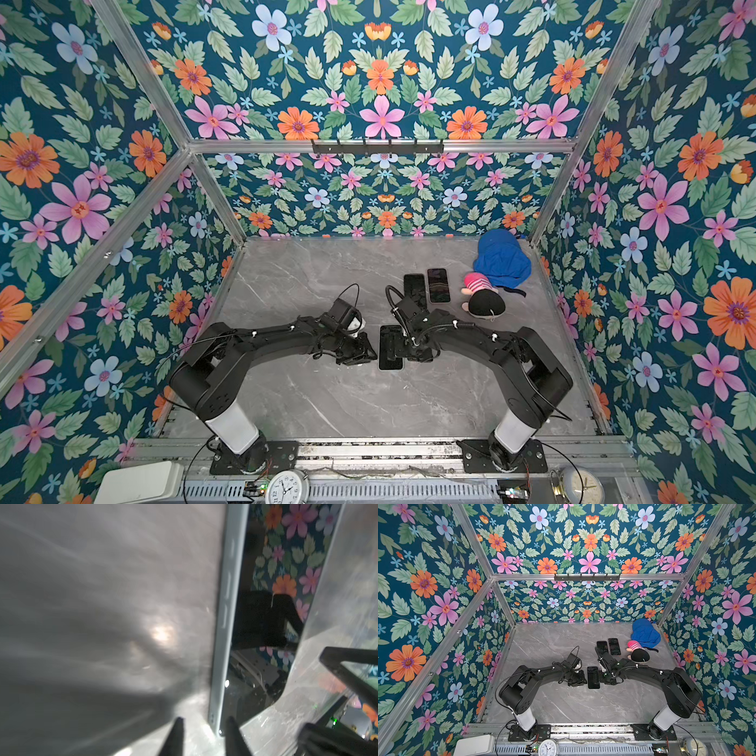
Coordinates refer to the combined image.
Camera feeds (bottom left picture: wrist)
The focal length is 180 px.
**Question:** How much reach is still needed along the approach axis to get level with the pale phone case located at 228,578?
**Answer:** About 0.8 inches

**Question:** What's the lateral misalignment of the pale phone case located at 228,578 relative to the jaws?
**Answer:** Right: 0.4 inches

